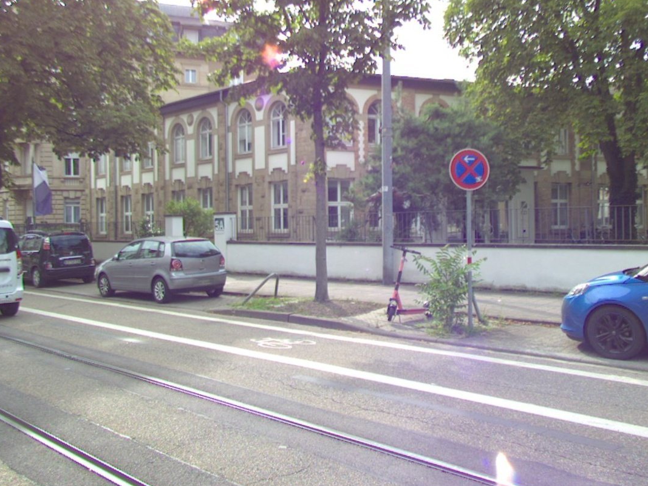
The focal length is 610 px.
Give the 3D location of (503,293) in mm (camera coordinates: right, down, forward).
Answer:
(3815, 1034, 12804)

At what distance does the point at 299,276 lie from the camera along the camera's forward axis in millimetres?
17406

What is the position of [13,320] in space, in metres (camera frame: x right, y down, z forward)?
(-5.52, 1.33, 10.93)

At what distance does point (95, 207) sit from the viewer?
38.8m

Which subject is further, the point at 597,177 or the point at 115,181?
the point at 115,181

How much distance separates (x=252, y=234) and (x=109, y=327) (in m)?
18.6

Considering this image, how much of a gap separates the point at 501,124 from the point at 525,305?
451 inches

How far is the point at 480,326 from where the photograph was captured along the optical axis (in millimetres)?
9059

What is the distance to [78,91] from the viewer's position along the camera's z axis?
2102cm

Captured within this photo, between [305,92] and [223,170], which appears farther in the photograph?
[223,170]

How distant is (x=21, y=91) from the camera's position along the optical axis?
19996mm

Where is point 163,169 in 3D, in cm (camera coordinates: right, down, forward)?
(-879, -388, 3318)

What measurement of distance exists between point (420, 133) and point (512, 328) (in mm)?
13190

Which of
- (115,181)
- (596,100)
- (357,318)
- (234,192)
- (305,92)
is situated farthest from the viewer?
(115,181)

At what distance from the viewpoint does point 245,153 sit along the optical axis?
2874 cm

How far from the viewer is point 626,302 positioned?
687 cm

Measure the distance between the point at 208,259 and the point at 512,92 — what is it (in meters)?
15.4

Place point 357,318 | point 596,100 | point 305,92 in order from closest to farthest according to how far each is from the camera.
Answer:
point 357,318 → point 305,92 → point 596,100

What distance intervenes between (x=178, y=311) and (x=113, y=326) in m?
2.60

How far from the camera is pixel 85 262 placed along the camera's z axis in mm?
18598

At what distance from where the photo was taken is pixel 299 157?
2581 cm

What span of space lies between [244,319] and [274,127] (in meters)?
18.0
